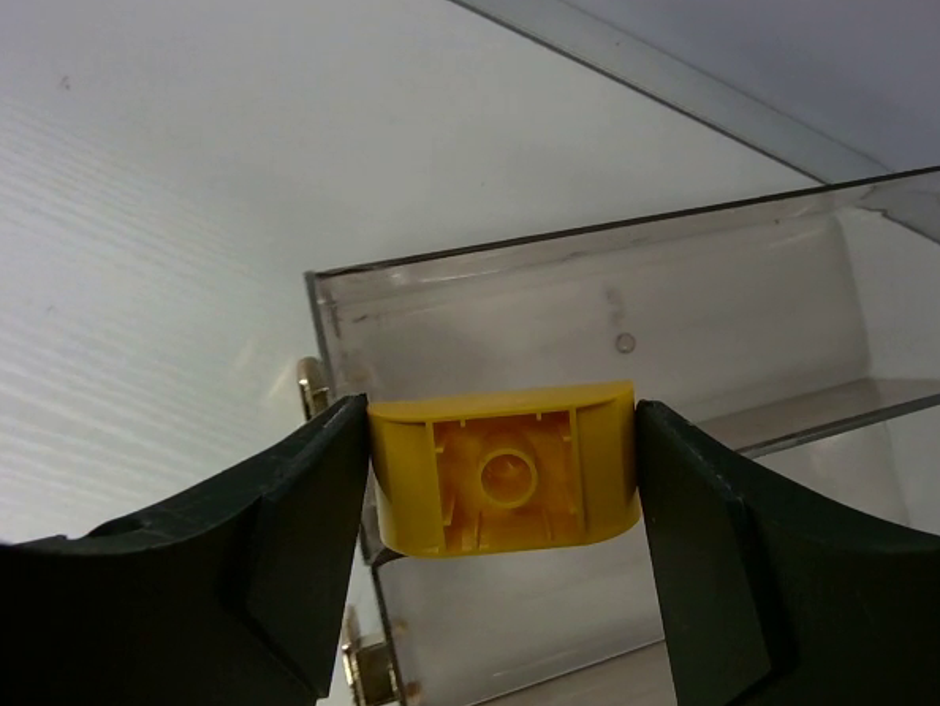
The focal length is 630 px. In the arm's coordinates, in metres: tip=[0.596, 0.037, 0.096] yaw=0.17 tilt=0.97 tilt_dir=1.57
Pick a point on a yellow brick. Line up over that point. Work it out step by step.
Yellow brick: at (507, 470)
Spot straight below the gripper: (501, 412)
Error right in the image ≈ -0.003 m
Error up in the image ≈ -0.011 m
Image right, in the arm's axes = (cos(yaw), sin(yaw)) = (cos(0.17), sin(0.17)) = (0.986, 0.169)
Image up, in the arm's axes = (-sin(yaw), cos(yaw)) = (-0.169, 0.986)
Move = error right × image right + error up × image up = -0.003 × (0.986, 0.169) + (-0.011) × (-0.169, 0.986) = (-0.001, -0.011) m
Target = tip + move = (0.596, 0.037) + (-0.001, -0.011) = (0.595, 0.026) m
Distance to move = √((-0.001)² + (-0.011)²) = 0.011 m
Lined up before the move (within 0.02 m)? 0.011 < 0.02, so yes
